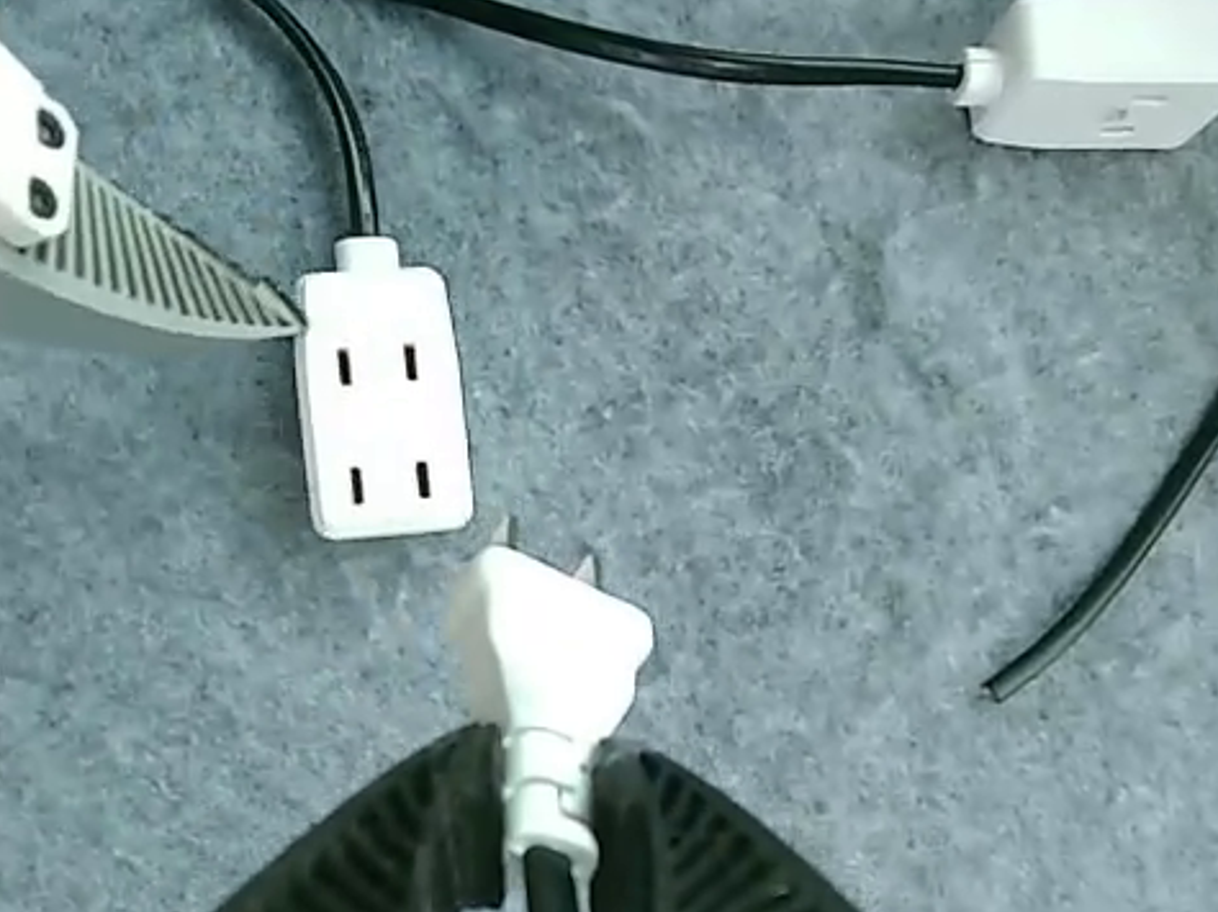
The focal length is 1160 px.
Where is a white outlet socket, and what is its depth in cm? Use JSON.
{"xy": [384, 417], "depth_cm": 22.4}
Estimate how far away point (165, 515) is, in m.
0.242
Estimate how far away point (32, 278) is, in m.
0.163
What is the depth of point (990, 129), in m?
0.260
